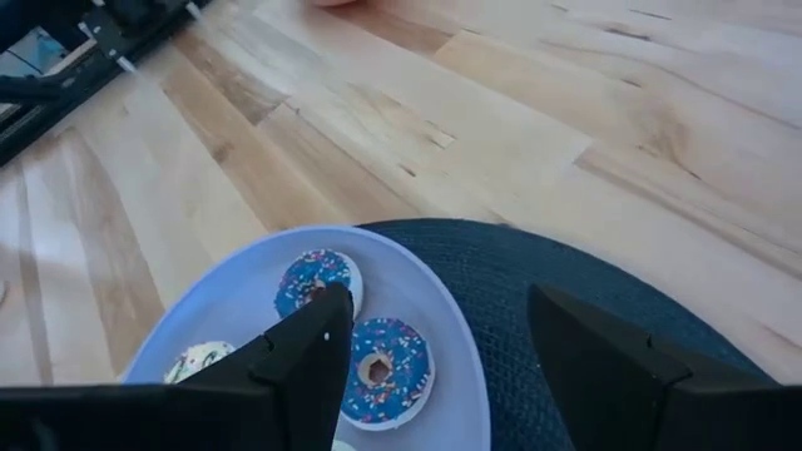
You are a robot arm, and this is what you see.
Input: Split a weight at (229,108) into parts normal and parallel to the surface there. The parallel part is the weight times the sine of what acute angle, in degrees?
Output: approximately 0 deg
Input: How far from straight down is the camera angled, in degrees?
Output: approximately 37 deg
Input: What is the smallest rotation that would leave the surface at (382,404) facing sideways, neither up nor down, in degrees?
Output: approximately 82 deg
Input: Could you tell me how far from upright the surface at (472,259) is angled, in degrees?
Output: approximately 87 deg
